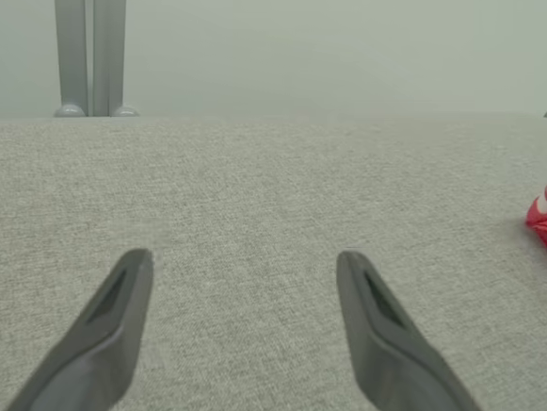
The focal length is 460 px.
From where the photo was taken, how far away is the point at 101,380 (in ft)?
0.238

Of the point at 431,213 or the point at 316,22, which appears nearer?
the point at 431,213

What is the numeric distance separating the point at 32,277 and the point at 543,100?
3.640 feet

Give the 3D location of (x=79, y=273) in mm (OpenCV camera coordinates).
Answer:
(-76, 26, 172)

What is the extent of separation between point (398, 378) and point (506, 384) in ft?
0.432

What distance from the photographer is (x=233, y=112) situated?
2.263 feet

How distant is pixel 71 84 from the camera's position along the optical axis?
22.44 inches

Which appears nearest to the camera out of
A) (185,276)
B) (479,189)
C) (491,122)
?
(185,276)

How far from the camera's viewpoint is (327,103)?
0.758 m

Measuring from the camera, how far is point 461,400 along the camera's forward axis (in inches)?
2.72

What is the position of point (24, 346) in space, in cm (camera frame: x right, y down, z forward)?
(-8.2, 4.6, 14.1)

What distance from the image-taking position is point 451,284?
8.75 inches

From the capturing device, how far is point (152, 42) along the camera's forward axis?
0.581m

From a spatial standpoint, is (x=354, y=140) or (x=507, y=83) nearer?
(x=354, y=140)

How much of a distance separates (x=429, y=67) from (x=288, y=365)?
0.762 meters

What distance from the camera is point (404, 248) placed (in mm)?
238

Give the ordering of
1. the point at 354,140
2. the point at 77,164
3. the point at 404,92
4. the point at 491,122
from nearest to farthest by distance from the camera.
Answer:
the point at 77,164 < the point at 354,140 < the point at 491,122 < the point at 404,92

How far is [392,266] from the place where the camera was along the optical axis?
22.2 centimetres

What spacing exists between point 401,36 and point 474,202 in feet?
1.725

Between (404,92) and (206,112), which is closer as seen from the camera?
(206,112)

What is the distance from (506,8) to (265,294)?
0.832 meters

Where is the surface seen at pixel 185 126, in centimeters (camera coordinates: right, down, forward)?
(-6.2, -5.5, 32.3)

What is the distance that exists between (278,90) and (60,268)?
0.573 m
